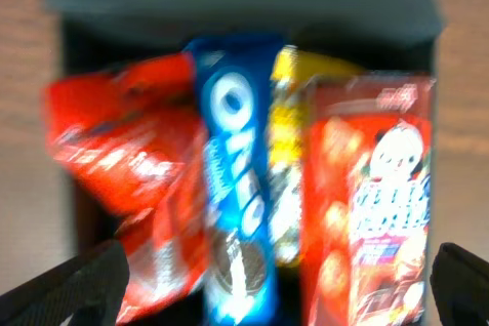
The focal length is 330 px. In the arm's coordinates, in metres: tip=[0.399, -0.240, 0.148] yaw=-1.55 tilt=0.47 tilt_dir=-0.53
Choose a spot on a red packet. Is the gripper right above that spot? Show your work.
Red packet: at (369, 132)
Spot straight below the gripper: (233, 194)
Error right in the picture ≈ 0.063 m
Error up in the picture ≈ 0.035 m
Picture right, in the arm's axes = (cos(yaw), sin(yaw)) = (cos(-1.55), sin(-1.55)) = (0.021, -1.000)
Picture up, in the arm's axes = (-sin(yaw), cos(yaw)) = (1.000, 0.021)
Move = error right · picture right + error up · picture up = 0.063 · (0.021, -1.000) + 0.035 · (1.000, 0.021) = (0.036, -0.062) m
Target = tip + move = (0.399, -0.240) + (0.036, -0.062) = (0.435, -0.302) m
Distance to move = √(0.036² + (-0.062)²) = 0.072 m
Lined up (within 0.02 m)? 0.072 ≥ 0.02, so no
